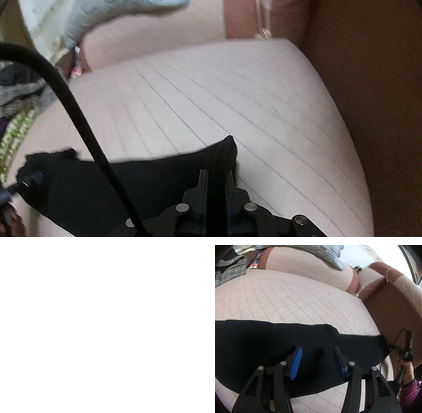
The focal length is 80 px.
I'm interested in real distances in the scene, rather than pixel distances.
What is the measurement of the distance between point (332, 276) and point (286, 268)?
0.996 ft

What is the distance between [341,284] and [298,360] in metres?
0.576

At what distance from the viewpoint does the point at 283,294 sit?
235mm

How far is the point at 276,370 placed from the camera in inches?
2.50

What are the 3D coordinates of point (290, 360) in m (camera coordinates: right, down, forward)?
(-0.033, 0.035, 0.084)

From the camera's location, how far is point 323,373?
0.131 meters

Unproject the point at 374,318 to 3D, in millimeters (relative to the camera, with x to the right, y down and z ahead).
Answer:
(454, -95, 518)

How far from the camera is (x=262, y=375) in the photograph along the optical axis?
2.07 inches

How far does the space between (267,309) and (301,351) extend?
0.505 ft

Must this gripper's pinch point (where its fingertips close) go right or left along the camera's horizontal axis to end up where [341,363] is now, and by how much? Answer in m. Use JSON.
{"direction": "right", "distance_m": 0.026}

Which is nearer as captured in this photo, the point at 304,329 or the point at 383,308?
the point at 304,329

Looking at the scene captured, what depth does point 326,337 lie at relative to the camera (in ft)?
0.586

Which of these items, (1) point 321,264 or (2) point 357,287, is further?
(2) point 357,287

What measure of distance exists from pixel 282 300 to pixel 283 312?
0.051 metres

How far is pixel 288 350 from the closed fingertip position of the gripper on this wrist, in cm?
5.4

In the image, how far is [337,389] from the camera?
0.456ft

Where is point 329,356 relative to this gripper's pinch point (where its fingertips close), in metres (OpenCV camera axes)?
(0.023, 0.019, 0.022)

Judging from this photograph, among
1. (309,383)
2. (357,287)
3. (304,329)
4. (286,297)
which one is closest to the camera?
(309,383)

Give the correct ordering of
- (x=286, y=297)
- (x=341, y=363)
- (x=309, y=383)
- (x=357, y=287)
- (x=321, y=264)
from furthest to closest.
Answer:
(x=357, y=287), (x=321, y=264), (x=286, y=297), (x=309, y=383), (x=341, y=363)

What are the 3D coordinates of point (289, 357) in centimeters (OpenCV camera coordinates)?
(-3.5, 3.4, 9.0)

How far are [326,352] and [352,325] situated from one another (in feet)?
0.656

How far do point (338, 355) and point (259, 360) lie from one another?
132mm

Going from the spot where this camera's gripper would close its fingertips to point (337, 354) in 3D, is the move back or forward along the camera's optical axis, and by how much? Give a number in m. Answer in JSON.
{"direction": "back", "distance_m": 0.032}

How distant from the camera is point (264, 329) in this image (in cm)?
13.1

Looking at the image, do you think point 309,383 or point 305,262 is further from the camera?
point 305,262

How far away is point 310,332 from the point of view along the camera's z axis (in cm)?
17.2

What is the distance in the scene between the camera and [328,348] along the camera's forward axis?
0.538ft
